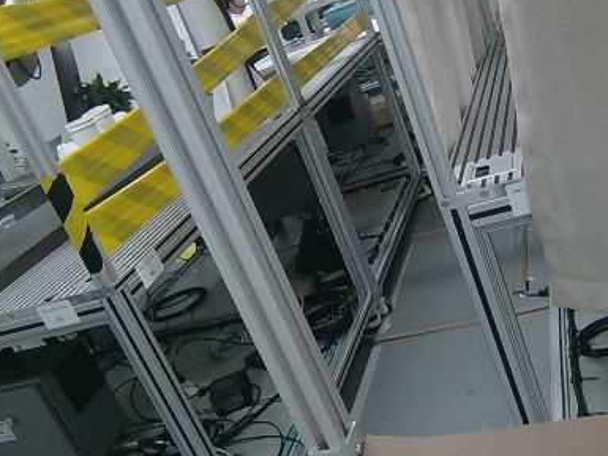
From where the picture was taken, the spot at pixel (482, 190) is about 106.0 centimetres away.
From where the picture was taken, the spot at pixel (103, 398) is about 206.4 centimetres away.
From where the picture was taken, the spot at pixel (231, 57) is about 202.8 centimetres away.
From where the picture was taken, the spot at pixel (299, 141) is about 235.3 centimetres away.
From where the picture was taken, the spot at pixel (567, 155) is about 98.0 centimetres away.
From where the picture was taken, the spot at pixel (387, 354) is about 232.3 centimetres away.
